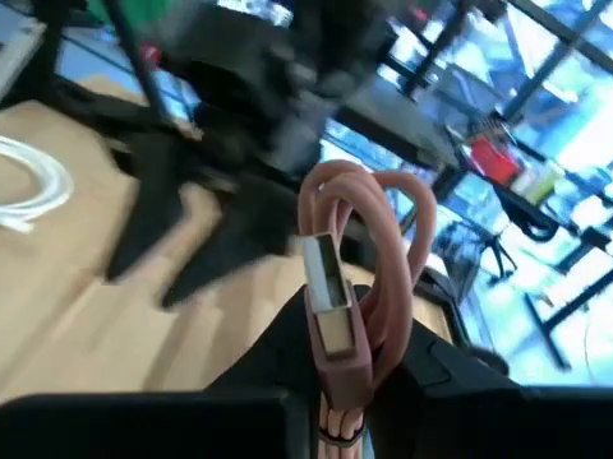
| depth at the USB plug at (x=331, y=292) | 0.07 m |
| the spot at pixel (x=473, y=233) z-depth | 3.58 m |
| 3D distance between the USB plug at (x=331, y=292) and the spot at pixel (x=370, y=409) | 0.03 m |
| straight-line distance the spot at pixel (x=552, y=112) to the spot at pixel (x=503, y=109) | 0.42 m |
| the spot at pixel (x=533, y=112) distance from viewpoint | 3.51 m |
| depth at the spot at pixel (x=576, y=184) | 3.68 m |
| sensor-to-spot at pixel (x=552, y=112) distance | 3.51 m |
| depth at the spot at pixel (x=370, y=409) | 0.08 m |
